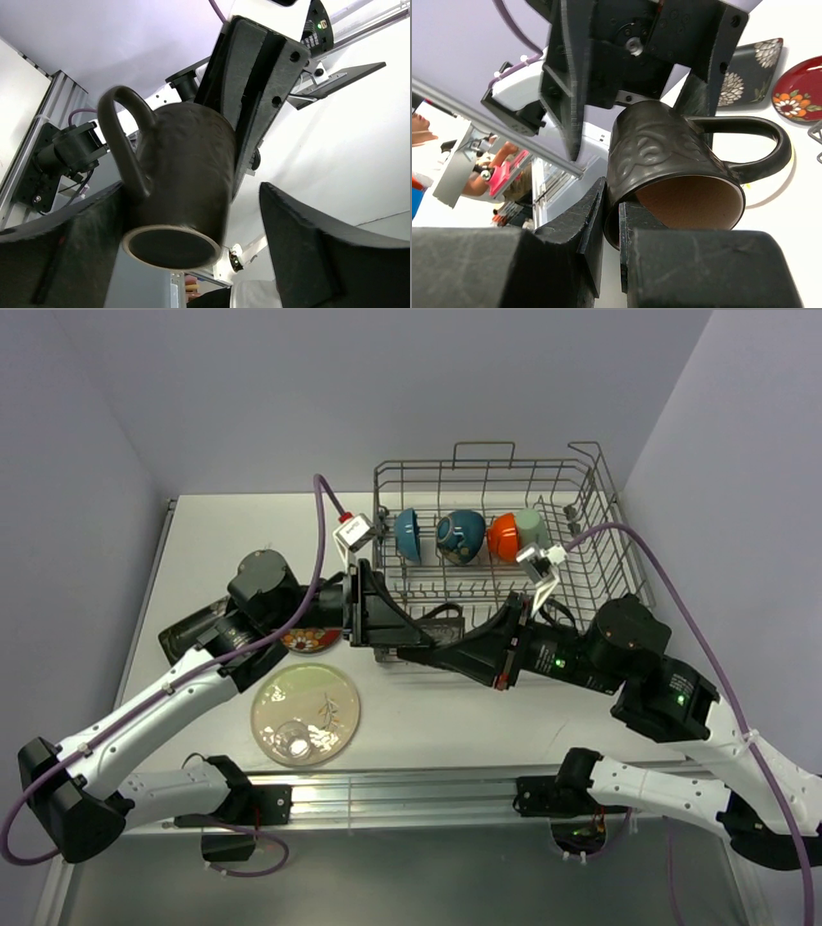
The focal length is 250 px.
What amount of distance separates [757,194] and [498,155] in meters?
1.35

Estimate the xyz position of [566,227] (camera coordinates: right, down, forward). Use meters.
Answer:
(-0.017, 0.023, 0.077)

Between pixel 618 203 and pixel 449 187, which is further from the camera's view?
pixel 449 187

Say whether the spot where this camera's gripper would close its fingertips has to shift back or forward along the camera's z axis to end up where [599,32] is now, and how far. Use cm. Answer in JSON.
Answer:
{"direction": "forward", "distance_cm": 2.4}

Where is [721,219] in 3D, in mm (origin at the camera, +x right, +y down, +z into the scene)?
(53, 35, 133)

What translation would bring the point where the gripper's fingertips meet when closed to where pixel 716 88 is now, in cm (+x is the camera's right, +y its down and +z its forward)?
(7.2, -6.3, 2.6)

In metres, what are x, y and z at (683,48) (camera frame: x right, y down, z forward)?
(0.047, -0.079, 0.191)

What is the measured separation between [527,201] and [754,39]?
1.66 m

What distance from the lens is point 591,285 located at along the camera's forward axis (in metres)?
0.07

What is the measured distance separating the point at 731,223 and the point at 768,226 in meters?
0.39

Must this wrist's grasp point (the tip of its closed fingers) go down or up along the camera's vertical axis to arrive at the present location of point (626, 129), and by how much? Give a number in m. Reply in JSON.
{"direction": "up", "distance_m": 0.031}

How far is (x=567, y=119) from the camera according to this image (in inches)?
5.87

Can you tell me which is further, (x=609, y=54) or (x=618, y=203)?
(x=609, y=54)

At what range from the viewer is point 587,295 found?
72mm

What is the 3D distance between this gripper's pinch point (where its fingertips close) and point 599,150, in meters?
0.40

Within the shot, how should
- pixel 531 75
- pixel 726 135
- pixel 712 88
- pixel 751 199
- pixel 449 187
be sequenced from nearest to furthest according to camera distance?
pixel 712 88
pixel 531 75
pixel 751 199
pixel 726 135
pixel 449 187

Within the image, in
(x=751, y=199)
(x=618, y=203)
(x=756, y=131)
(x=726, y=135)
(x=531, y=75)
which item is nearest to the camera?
(x=618, y=203)

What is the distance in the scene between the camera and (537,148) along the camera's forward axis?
32.72 inches

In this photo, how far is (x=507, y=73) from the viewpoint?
0.42 meters

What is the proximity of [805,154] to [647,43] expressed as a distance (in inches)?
17.01

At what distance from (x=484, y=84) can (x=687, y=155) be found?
728 millimetres

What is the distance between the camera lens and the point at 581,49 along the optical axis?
145mm

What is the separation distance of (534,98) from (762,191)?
44.7cm

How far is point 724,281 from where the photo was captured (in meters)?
0.03

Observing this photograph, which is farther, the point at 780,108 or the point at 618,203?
the point at 780,108

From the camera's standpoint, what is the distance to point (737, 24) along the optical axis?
177 mm

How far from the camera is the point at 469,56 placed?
0.63 meters
